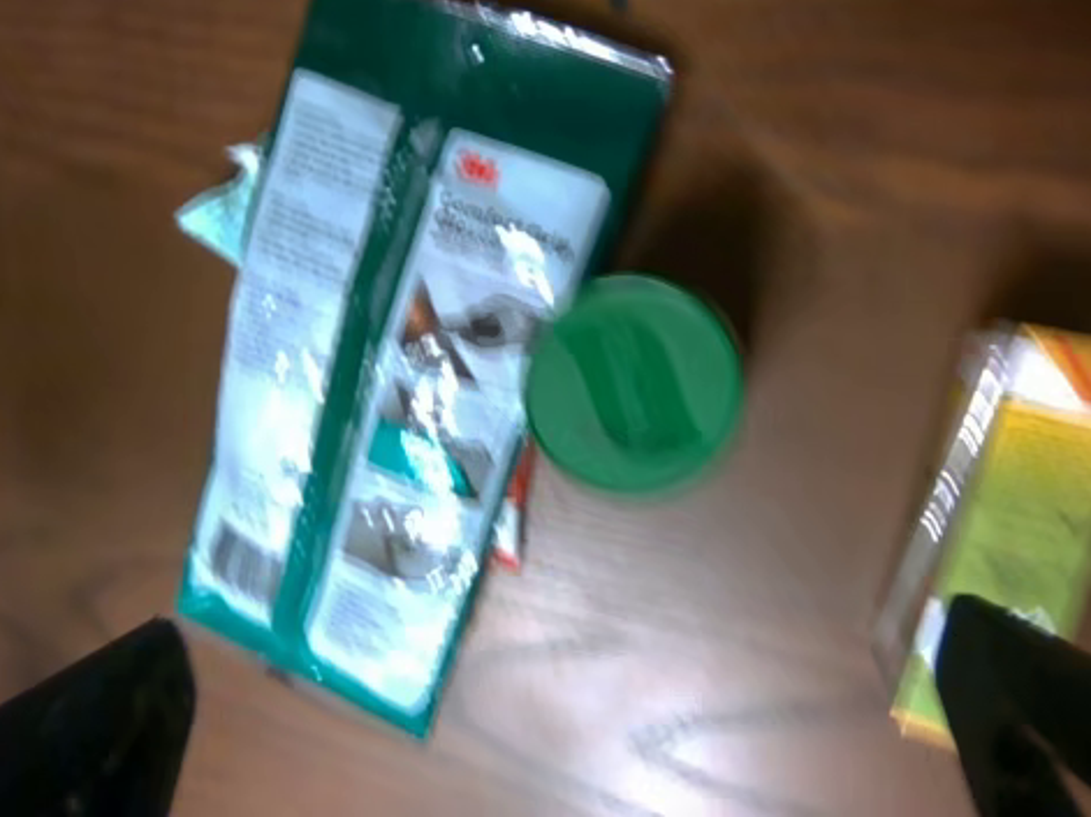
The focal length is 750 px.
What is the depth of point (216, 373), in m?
0.35
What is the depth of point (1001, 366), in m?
0.23
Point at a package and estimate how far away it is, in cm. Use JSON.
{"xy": [1066, 392], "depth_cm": 21.6}
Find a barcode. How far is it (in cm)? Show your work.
Pixel: (242, 563)
Edges: (214, 545), (277, 588)
Apparent size = sqrt((277 - 214)**2 + (588 - 545)**2) = 76 px
Actual size ~ 3.5 cm
Depth = focal length * actual size / apparent size = 750 * 3.5 / 76 = 34.5 cm
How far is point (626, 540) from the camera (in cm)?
31.2
